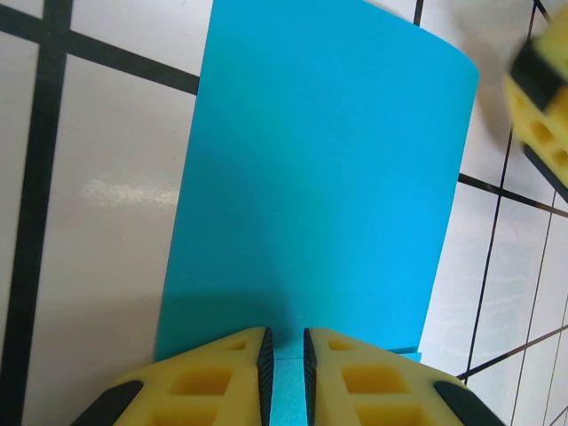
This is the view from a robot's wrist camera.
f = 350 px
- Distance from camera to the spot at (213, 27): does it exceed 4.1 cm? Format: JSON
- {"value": true}
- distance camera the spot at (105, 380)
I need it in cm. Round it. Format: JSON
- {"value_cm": 7}
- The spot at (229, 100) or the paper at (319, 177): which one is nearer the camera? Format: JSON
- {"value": "spot at (229, 100)"}
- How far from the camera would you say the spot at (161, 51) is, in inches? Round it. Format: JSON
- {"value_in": 3}
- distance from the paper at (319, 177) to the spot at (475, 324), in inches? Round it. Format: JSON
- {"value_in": 6}
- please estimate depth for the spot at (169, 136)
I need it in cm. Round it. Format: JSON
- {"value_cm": 7}
